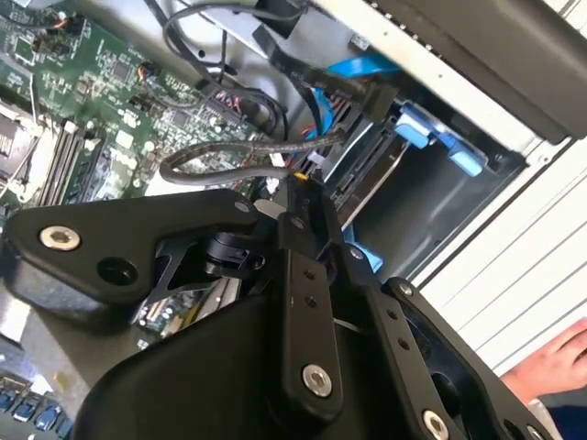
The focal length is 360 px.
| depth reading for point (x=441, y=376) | 3.9 inches |
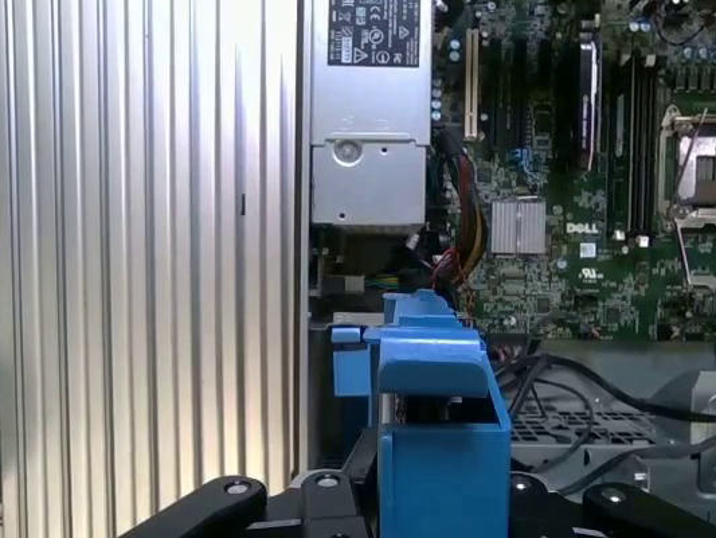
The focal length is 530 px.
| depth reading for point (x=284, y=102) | 18.0 inches |
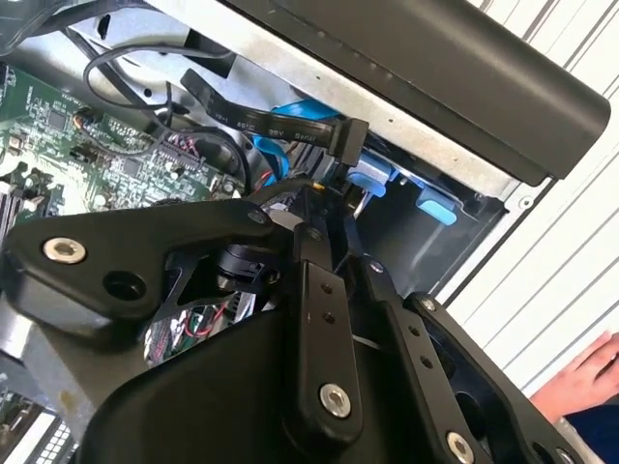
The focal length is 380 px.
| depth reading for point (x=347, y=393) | 2.7 inches |
